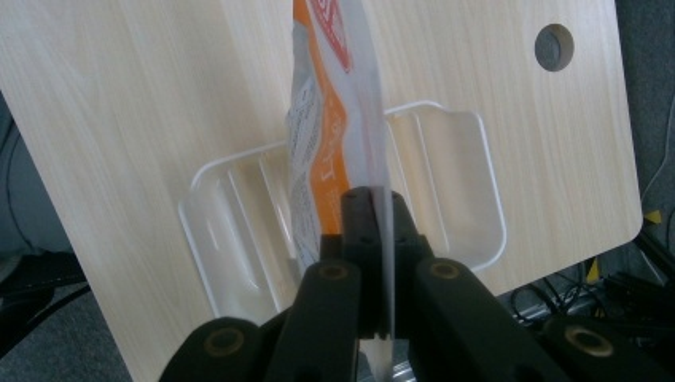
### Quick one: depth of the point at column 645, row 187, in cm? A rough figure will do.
The estimated depth of the point at column 645, row 187 from the camera is 116 cm.

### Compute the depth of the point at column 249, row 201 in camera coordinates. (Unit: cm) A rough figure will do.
In this image, the depth of the point at column 249, row 201 is roughly 33 cm.

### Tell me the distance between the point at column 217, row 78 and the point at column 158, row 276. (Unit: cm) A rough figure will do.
A string stretched from the point at column 217, row 78 to the point at column 158, row 276 would measure 19 cm.

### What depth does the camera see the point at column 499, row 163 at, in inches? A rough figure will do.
From where the picture was taken, the point at column 499, row 163 is about 15 in away.

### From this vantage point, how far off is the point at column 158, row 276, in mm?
Relative to the camera, the point at column 158, row 276 sits at a depth of 322 mm.

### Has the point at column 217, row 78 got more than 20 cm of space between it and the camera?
yes

